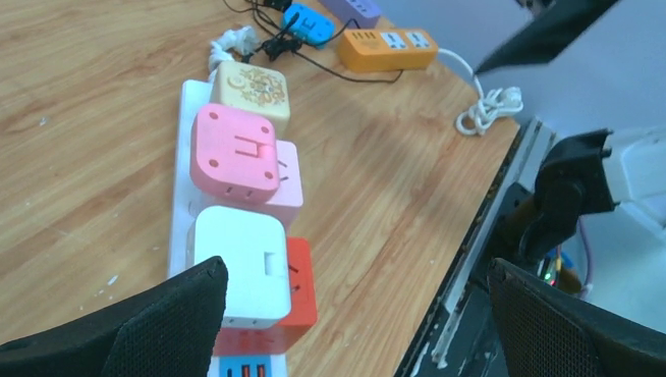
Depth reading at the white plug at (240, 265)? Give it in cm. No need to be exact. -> approx. 24 cm
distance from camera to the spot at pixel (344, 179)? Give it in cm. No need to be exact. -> approx. 47 cm
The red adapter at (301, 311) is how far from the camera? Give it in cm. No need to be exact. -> approx. 26 cm
